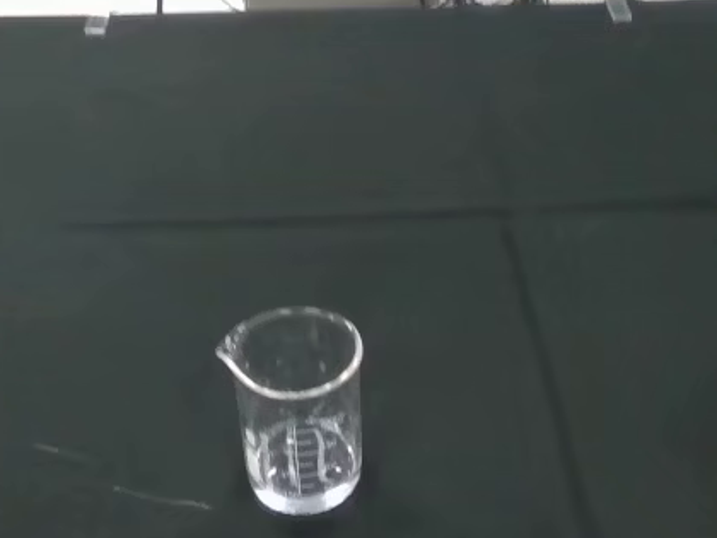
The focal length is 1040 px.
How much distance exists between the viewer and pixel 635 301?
0.685 metres

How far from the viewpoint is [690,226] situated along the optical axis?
2.442 feet

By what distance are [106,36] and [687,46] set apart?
527 millimetres

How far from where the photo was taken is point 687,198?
77.0cm

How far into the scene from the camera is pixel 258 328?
0.562 m

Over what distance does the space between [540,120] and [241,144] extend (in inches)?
9.60

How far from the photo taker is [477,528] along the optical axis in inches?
21.65

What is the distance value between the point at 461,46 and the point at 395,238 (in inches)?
11.17

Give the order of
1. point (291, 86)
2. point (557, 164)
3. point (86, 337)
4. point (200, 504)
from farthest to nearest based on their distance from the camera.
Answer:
1. point (291, 86)
2. point (557, 164)
3. point (86, 337)
4. point (200, 504)

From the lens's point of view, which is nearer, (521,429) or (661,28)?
(521,429)

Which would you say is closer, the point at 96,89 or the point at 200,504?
the point at 200,504

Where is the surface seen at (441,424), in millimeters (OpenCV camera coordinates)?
(48, 91, 606)

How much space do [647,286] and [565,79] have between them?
0.275 metres

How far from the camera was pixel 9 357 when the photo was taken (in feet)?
2.160

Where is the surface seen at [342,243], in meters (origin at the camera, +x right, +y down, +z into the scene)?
(-0.011, -0.018, 0.739)

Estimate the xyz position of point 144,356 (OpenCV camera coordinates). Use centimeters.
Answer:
(-13.4, 5.5, 65.6)

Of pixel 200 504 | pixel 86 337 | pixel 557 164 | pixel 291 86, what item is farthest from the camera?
pixel 291 86

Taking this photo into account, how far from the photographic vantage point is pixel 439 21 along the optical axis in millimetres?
988

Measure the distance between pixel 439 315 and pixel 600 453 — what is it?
146 mm

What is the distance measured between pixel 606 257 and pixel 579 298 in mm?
49

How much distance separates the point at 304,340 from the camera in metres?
0.571

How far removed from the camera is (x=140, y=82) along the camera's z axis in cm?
91.3

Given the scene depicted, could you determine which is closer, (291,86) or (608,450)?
(608,450)
